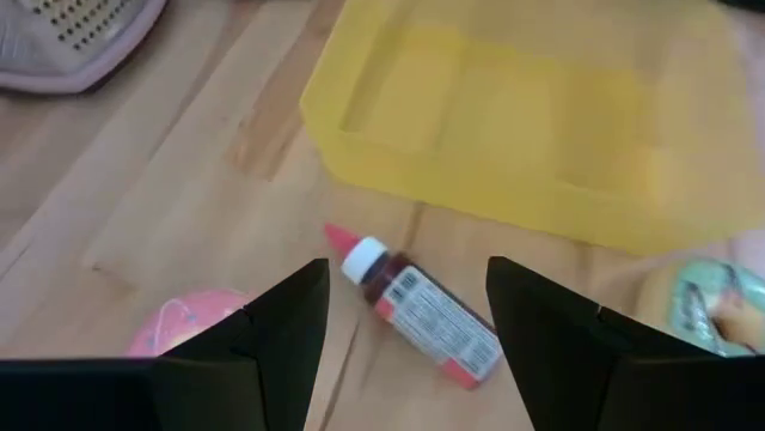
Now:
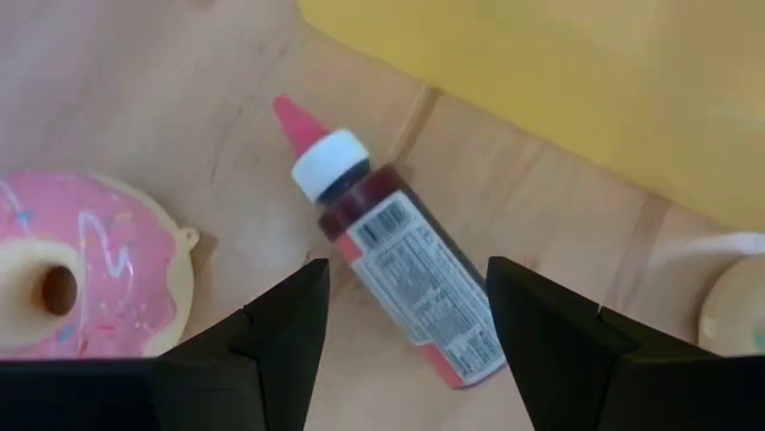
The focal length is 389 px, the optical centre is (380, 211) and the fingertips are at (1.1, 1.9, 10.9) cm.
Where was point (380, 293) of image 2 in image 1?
[410, 331]
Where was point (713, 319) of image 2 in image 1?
[641, 313]
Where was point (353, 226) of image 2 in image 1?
[386, 292]
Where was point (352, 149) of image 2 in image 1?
[376, 247]
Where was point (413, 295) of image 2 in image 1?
[431, 326]
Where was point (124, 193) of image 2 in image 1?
[241, 295]
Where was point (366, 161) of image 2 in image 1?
[386, 252]
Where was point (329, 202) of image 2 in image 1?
[368, 282]
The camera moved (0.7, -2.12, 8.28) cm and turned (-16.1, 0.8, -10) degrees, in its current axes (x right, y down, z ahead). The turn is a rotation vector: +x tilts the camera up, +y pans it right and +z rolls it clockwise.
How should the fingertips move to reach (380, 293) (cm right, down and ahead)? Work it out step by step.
Same point in image 1: (410, 331)
Lens distortion: small
With the camera's turn undone = (410, 331) rotated by (16.1, -0.8, 10) degrees = (392, 221)
Disparity in y = 221 - 293 = -72 px
Pixels from centre = 221 - 211 = 10 px
Depth = (focal length * move down - pixels from centre * move ahead) / disparity = (389 * (-2.12) - 10 * 8.28) / (-72) = (-824.68 - 82.8) / (-72) = -907.48 / (-72) = 12.6 cm
Right of the camera = (x - centre x) * depth / focal length = (380 - 380) * 12.6 / 389 = 0.0 cm
Down from the camera = (y - centre y) * depth / focal length = (293 - 211) * 12.6 / 389 = 2.7 cm
Offset = (right, down, depth) - fingertips = (0.0, 2.7, 12.6) - (1.1, 1.9, 10.9) = (-1.1, 0.8, 1.7) cm
Between the fingers? maybe
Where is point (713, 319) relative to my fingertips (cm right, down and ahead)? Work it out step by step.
Same point in image 1: (641, 313)
Lens distortion: small
With the camera's turn undone = (641, 313) rotated by (16.1, -0.8, 10) degrees = (610, 242)
Disparity in x = 610 - 713 = -103 px
Pixels from centre = 610 - 380 = 230 px
Depth = (focal length * move right - pixels from centre * move ahead) / disparity = (389 * 0.7 - 230 * 8.28) / (-103) = (272.3 - 1904.4) / (-103) = -1632.1 / (-103) = 15.8 cm
Right of the camera ≈ 13.7 cm
Down from the camera ≈ 4.4 cm
Offset = (right, down, depth) - fingertips = (13.7, 4.4, 15.8) - (1.1, 1.9, 10.9) = (12.6, 2.5, 4.9) cm
Between the fingers? no
